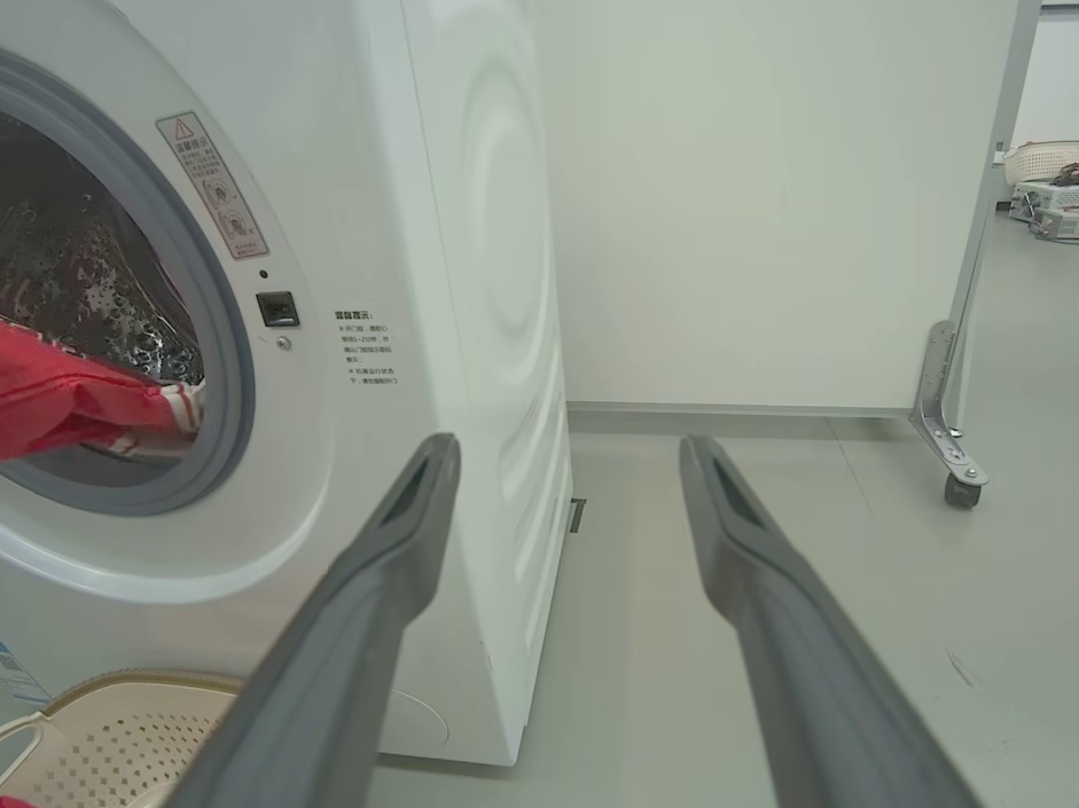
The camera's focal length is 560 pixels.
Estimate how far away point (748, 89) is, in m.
0.75
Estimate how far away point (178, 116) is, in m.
0.29
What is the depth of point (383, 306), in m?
0.31
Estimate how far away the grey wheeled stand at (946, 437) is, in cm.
87.0
